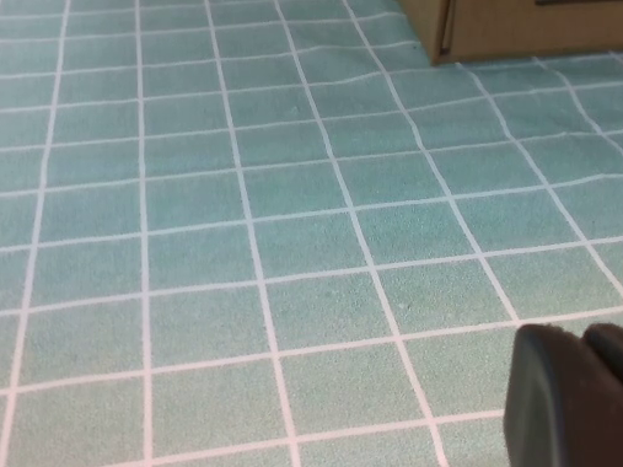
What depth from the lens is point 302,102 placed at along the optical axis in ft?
1.43

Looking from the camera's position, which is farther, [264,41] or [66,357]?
[264,41]

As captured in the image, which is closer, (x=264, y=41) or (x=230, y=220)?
(x=230, y=220)

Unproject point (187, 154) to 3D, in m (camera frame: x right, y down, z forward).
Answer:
(-0.066, -0.043, 0.398)

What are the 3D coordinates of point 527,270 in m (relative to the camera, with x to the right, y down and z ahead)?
(0.093, 0.016, 0.327)

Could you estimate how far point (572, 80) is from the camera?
0.45 metres

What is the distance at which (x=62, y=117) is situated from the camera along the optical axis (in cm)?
42.8

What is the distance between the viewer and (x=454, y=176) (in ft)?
1.24

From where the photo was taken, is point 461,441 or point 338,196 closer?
point 461,441

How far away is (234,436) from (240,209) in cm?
12.8

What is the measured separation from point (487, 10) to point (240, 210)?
198 mm

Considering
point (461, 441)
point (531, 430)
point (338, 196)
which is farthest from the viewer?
point (338, 196)

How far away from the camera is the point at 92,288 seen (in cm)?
32.3

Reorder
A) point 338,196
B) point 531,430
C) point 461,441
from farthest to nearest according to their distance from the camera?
point 338,196 → point 461,441 → point 531,430

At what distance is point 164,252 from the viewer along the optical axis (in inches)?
13.37

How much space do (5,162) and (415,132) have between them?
22.1 centimetres

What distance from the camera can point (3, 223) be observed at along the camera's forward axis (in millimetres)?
357

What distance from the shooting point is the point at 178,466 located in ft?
0.84

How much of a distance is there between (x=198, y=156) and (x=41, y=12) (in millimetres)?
226

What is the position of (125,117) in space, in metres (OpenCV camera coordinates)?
(-0.106, -0.067, 0.426)

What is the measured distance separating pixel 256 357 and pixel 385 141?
16.0cm

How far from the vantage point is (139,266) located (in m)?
0.33

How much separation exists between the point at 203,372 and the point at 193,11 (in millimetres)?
326
